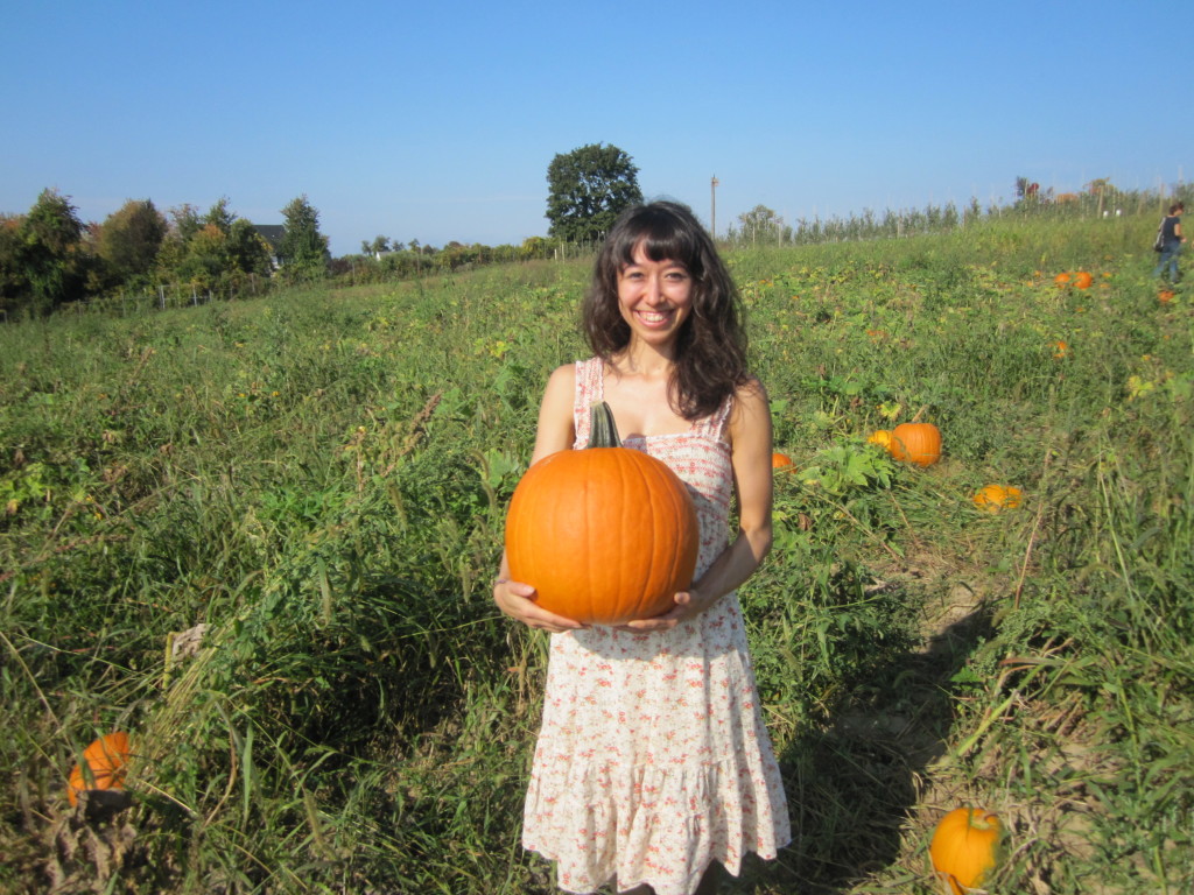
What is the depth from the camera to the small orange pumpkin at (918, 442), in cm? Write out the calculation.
Opposite edges: (889, 446), (941, 446)
Physical span parallel to the image plane ≈ 29.0 cm
Apparent span = 941 - 889 = 52 px
Focal length ≈ 780 px
Depth = focal length * physical span / apparent span = 780 * 29.0 / 52 = 435.0 cm
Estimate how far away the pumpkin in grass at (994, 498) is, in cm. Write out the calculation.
Opposite edges: (973, 495), (1022, 501)
Physical span parallel to the image plane ≈ 22.6 cm
Apparent span = sqrt((1022 - 973)^2 + (501 - 495)^2) = 49 px
Depth = focal length * physical span / apparent span = 780 * 22.6 / 49 = 359.8 cm
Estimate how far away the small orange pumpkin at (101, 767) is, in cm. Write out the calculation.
Opposite edges: (126, 733), (72, 805)
Physical span parallel to the image plane ≈ 24.5 cm
Apparent span = sqrt((126 - 72)^2 + (805 - 733)^2) = 90 px
Depth = focal length * physical span / apparent span = 780 * 24.5 / 90 = 212.3 cm
